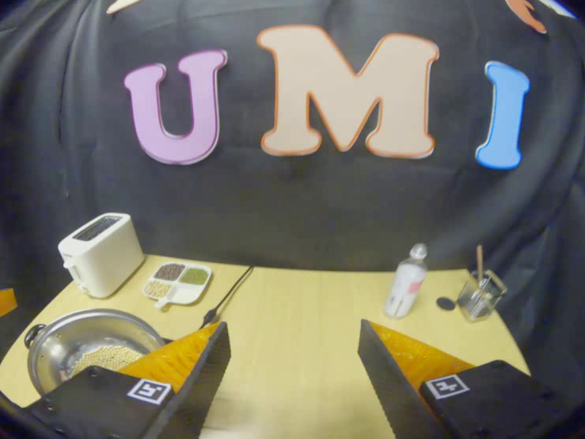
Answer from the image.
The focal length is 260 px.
further back: the spot at pixel (104, 119) or the spot at pixel (278, 65)	spot at pixel (104, 119)
camera depth of the spot at pixel (181, 348) (cm)	10.4
the spot at pixel (473, 204) depth (cm)	52.4
nearer item, the spot at pixel (320, 221) vs the spot at pixel (371, 166)	spot at pixel (371, 166)
depth of the spot at pixel (265, 292) (cm)	60.1
the spot at pixel (278, 65) to the spot at pixel (473, 204) dist (cm)	58.5
